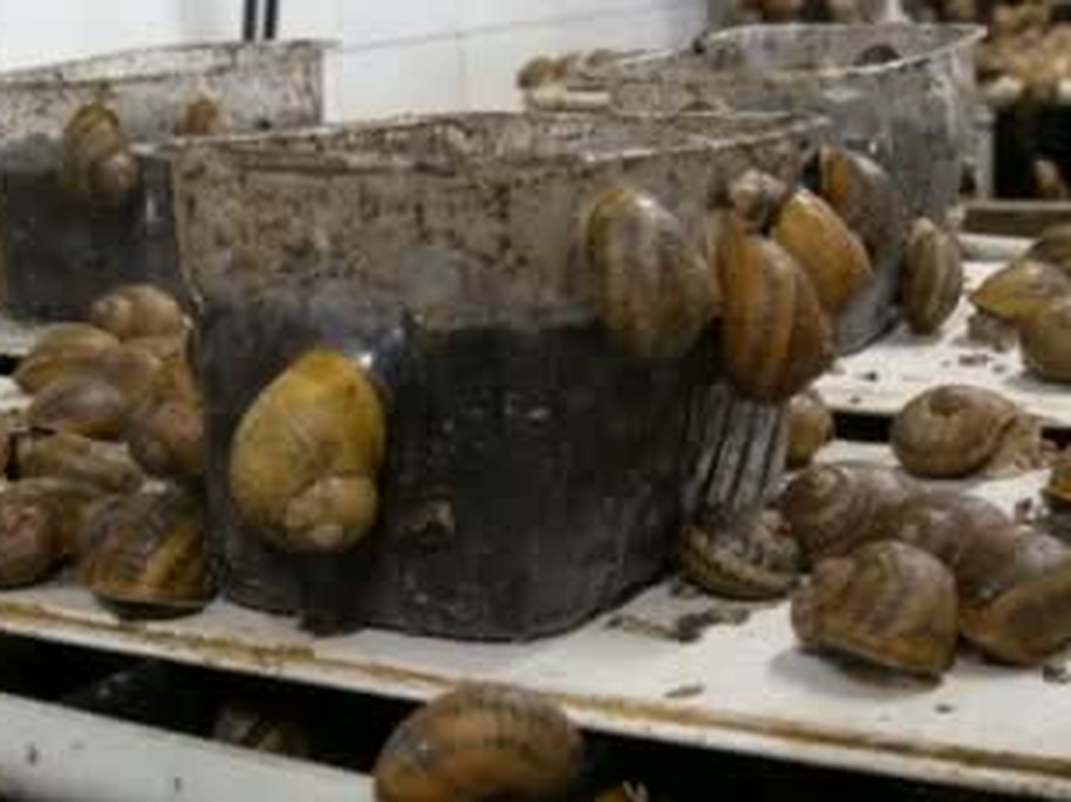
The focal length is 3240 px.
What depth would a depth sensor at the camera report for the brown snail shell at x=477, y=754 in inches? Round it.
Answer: The distance from the camera to the brown snail shell at x=477, y=754 comes out to 21 inches.
